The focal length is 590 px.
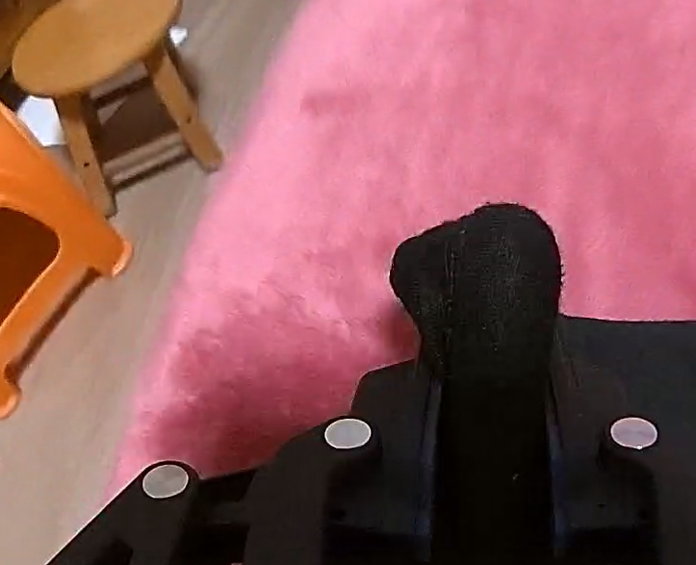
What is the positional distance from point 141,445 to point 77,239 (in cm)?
58.7

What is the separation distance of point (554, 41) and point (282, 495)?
0.668ft

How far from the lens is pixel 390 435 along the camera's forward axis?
0.087 metres

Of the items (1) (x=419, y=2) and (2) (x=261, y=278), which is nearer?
(2) (x=261, y=278)

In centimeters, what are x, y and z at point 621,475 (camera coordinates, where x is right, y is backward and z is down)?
(3.6, -7.3, 2.8)

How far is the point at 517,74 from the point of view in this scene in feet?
0.672

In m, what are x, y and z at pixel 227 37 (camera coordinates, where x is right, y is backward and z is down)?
(-0.230, -0.980, -0.419)

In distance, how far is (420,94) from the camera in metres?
0.208

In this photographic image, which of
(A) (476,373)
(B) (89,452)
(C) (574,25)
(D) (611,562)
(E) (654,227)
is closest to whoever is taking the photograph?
(D) (611,562)

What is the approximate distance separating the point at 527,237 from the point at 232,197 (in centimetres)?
12.9

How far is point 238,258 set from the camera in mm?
191

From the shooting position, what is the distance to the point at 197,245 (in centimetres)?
20.4

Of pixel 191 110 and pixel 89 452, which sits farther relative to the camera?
pixel 191 110

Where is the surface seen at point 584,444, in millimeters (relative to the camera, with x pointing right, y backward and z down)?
(33, -79, 25)

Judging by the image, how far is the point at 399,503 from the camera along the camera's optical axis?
75 millimetres

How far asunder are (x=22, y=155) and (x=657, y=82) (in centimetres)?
62.2

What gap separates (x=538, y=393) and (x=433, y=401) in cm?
1.7

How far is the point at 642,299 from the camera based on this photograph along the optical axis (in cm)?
15.6

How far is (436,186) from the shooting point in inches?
7.40

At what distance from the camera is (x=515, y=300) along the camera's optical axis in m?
0.098

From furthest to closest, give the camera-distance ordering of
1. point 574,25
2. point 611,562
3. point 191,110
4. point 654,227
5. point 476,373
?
1. point 191,110
2. point 574,25
3. point 654,227
4. point 476,373
5. point 611,562

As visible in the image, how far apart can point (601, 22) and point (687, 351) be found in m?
0.151

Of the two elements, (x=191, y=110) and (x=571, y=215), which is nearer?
(x=571, y=215)
